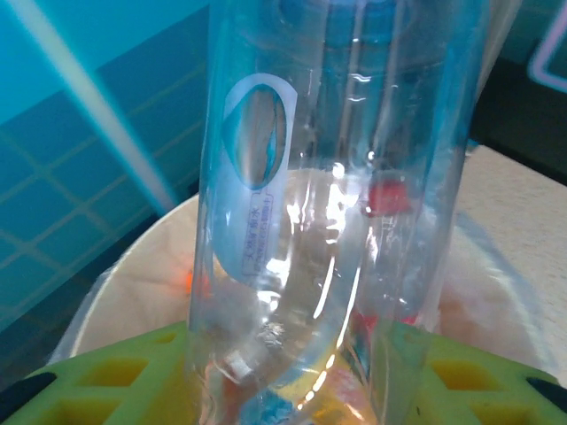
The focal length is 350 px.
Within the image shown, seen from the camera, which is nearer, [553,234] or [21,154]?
[21,154]

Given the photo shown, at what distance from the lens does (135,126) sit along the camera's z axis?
0.205 metres

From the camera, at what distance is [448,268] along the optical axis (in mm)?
223

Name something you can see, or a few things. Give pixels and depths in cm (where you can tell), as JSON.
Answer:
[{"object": "clear plastic bottle", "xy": [337, 176]}, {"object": "cream-white bin", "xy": [133, 283], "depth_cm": 24.0}]

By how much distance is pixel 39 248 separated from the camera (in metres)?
0.205

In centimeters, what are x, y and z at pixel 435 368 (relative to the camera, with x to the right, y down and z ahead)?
(3.0, 3.1, 6.8)

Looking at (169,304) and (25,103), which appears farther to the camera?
(169,304)

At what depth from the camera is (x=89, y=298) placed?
8.47 inches

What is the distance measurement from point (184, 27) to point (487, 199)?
546 mm

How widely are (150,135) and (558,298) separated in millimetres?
551

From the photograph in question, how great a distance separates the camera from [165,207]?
26.2cm

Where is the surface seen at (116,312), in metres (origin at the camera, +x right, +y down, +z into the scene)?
(-0.112, 0.067, 0.230)

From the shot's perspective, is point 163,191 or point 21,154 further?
point 163,191

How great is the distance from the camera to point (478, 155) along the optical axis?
0.612 m

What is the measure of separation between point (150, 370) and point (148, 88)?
6.86 inches

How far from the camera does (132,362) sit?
2.74 inches

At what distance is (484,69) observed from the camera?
534 mm

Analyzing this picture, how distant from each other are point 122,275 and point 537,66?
1.956 feet
